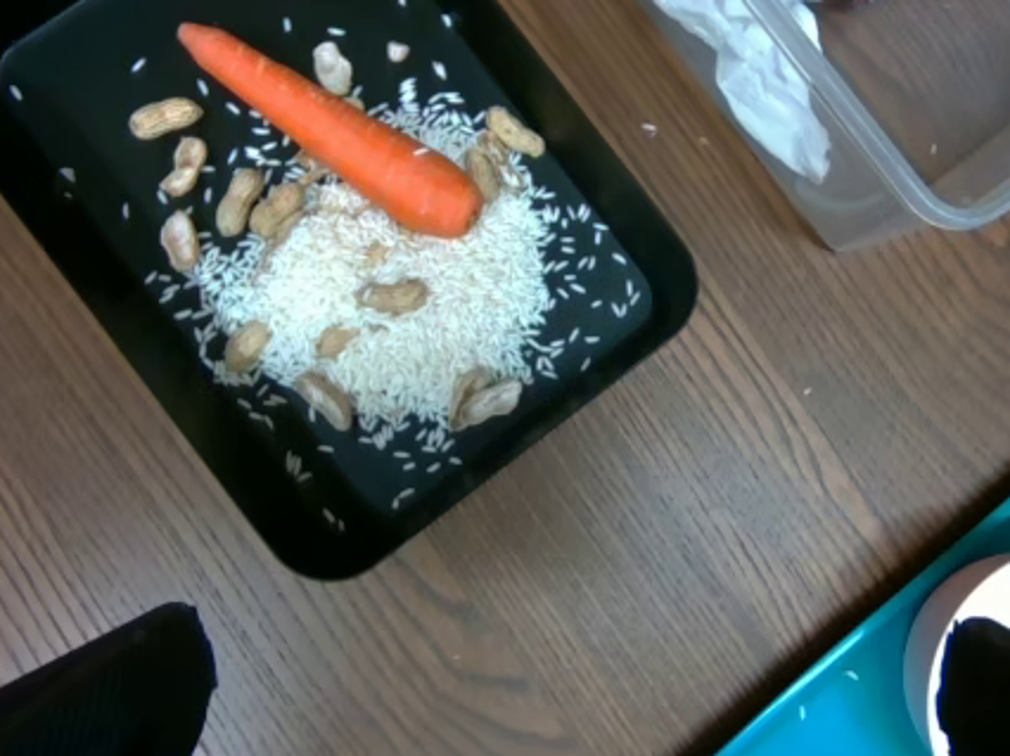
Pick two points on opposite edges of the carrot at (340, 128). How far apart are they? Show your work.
Actual span ≈ 13.1 cm
Edge pixels: (204, 26), (471, 226)
Apparent span = sqrt((471 - 204)^2 + (226 - 26)^2) = 334 px
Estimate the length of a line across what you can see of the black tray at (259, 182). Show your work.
Actual span ≈ 19.2 cm
Edge pixels: (93, 310), (495, 4)
Apparent span = sqrt((495 - 93)^2 + (310 - 4)^2) = 505 px
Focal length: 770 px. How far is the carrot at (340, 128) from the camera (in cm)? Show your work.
Depth = focal length * actual span / apparent span = 770 * 13.1 / 334 = 30.2 cm
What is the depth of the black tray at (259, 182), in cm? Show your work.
Depth = focal length * actual span / apparent span = 770 * 19.2 / 505 = 29.3 cm
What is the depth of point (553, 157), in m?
0.321
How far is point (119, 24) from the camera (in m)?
0.314
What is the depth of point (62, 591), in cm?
30.4
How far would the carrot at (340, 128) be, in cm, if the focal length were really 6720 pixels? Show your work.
Depth = focal length * actual span / apparent span = 6720 * 13.1 / 334 = 263.6 cm
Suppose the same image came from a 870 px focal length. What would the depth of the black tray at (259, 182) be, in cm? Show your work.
Depth = focal length * actual span / apparent span = 870 * 19.2 / 505 = 33.1 cm
